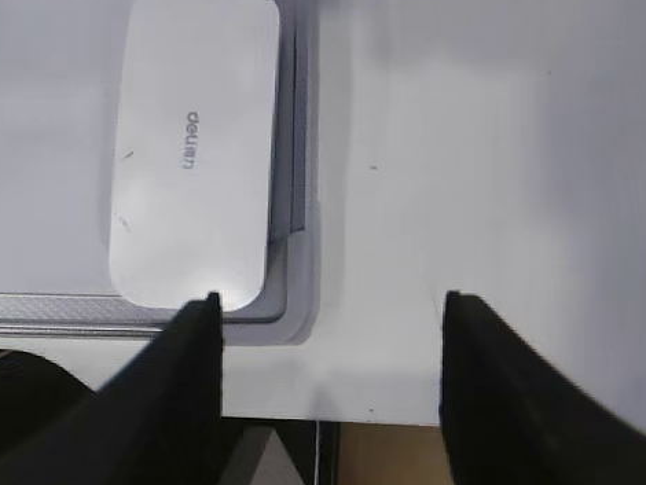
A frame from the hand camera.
Input: Camera distance of the white table located at (539, 140)?
Output: Somewhere near 29.4 cm.
Input: What's the length of the vector from pixel (408, 46) to the white table located at (539, 140)?
Output: It comes to 7.2 cm.
Input: Give me the depth of pixel (274, 319).
Output: Close to 28.2 cm.
